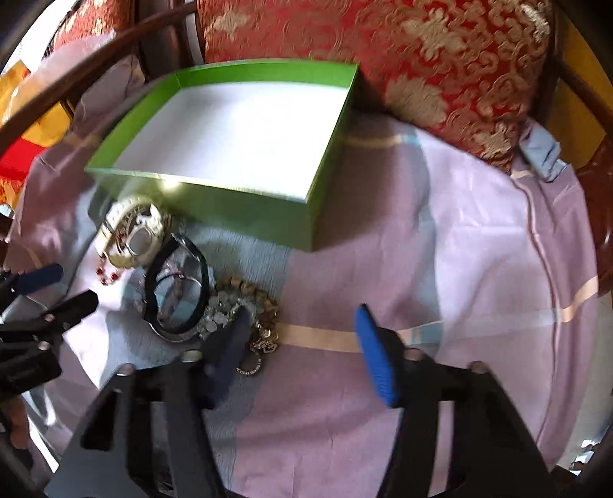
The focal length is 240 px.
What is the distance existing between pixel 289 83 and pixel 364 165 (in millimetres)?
151

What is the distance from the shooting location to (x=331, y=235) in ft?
0.643

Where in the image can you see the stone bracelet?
[245,303]

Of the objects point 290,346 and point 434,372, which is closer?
point 434,372

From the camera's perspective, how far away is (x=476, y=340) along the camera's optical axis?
5.46 inches

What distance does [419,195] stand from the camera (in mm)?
198

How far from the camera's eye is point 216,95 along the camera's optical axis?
0.282 meters

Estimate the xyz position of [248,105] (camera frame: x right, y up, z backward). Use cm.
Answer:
(-7.8, 20.7, -28.7)

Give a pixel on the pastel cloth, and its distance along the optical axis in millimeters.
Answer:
[460, 249], 175 millimeters

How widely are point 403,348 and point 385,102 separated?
0.267 m

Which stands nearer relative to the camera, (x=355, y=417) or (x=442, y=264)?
(x=355, y=417)

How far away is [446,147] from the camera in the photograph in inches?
8.71

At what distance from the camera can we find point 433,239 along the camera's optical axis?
7.12 inches

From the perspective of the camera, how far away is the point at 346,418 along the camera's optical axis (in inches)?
5.11

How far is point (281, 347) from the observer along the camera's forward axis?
0.526 ft

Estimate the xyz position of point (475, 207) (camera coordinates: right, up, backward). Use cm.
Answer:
(17.8, 4.3, -19.4)

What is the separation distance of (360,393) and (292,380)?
49 millimetres

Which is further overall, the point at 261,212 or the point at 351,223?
the point at 351,223

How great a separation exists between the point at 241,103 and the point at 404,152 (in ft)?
0.784
